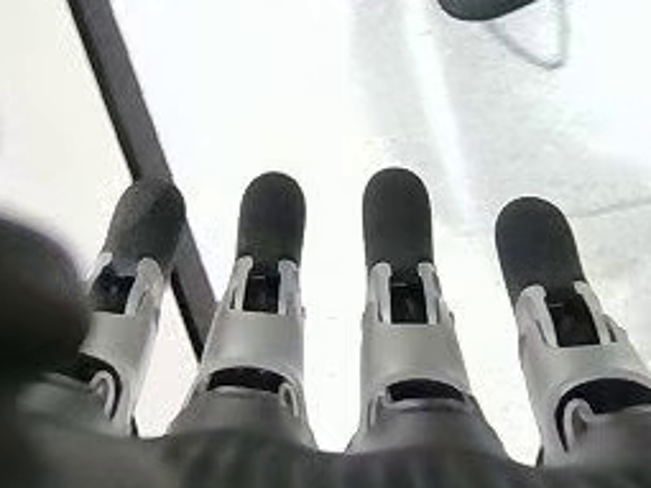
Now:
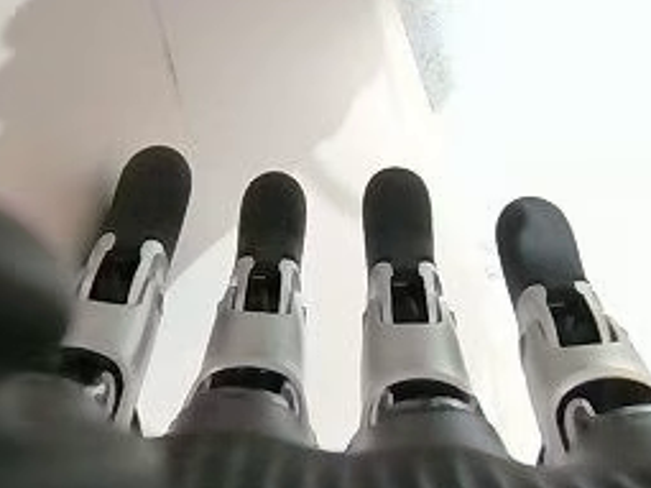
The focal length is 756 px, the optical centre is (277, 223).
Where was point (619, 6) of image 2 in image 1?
[343, 126]
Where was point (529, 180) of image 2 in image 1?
hidden
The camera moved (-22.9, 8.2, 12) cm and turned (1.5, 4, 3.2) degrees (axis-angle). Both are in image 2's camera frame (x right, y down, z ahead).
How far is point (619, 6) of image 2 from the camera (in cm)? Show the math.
In image 1: (343, 126)
Lens distortion: small
With the camera's turn undone = (343, 126) rotated by (-1.5, -4, -3.2) degrees = (285, 144)
Parallax in x = 285 - 619 = -334 px
Pixels from centre = 285 - 277 = 8 px
Depth = (focal length * move right - pixels from centre * move ahead) / parallax = (756 * (-22.9) - 8 * 12) / (-334) = (-17312.4 - 96) / (-334) = -17408.4 / (-334) = 52.1 cm
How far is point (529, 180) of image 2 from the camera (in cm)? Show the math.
In image 1: hidden, so can't triangulate
Depth by eye ~ 56.9 cm
